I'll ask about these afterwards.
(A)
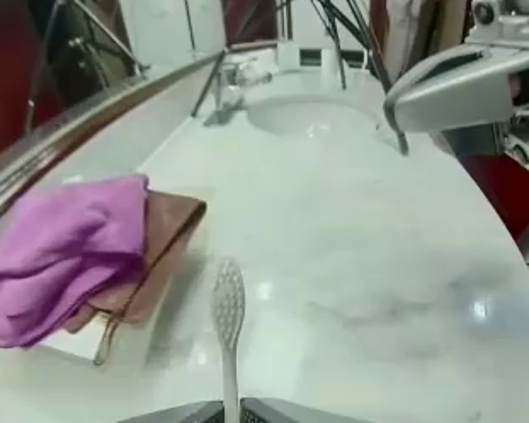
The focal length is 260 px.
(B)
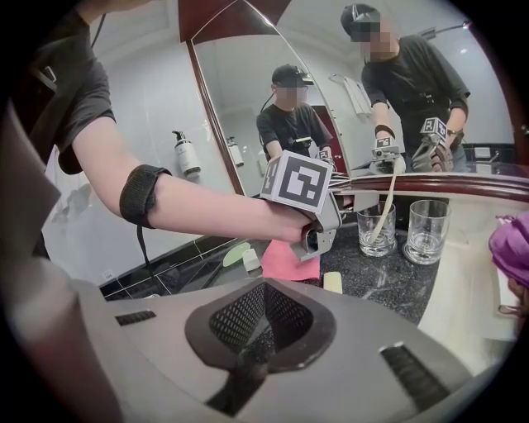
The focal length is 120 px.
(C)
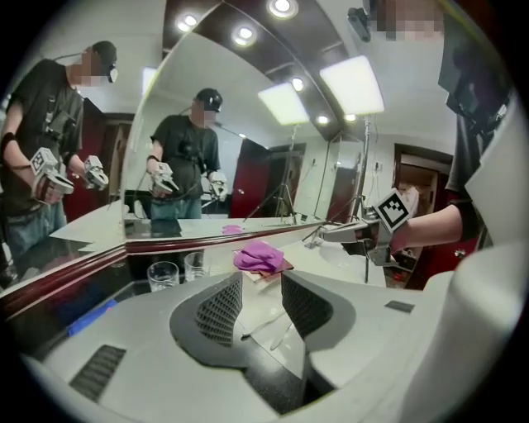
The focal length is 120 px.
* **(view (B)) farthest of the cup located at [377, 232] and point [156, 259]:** point [156, 259]
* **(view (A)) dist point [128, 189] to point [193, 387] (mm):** 171
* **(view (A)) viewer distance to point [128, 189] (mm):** 194
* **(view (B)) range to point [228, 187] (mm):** 464
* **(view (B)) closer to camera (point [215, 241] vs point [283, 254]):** point [283, 254]
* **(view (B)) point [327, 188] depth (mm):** 141
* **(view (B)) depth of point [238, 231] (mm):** 158
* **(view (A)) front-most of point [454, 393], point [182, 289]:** point [454, 393]
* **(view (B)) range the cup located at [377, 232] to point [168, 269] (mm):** 682
